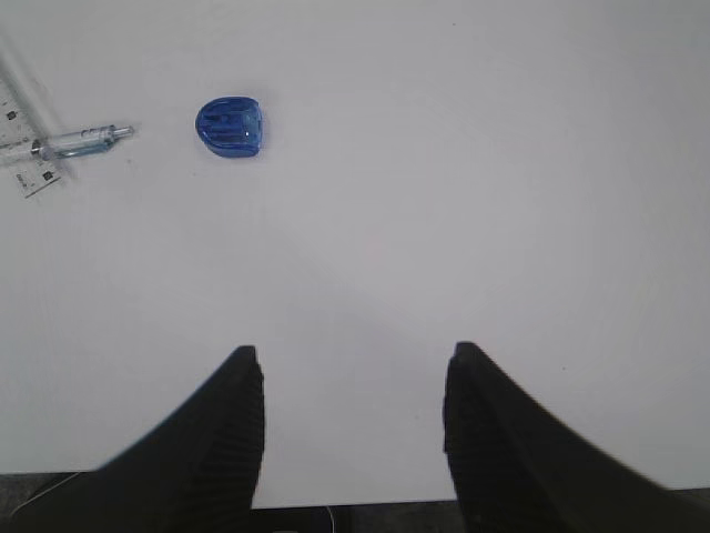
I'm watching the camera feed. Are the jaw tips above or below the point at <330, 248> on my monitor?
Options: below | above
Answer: below
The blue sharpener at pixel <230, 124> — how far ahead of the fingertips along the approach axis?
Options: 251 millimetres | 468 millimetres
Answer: 251 millimetres
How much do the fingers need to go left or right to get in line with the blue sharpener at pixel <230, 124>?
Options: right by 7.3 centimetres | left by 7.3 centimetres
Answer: left by 7.3 centimetres
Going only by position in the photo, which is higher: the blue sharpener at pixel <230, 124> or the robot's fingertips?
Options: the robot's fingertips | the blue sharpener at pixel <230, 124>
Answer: the blue sharpener at pixel <230, 124>
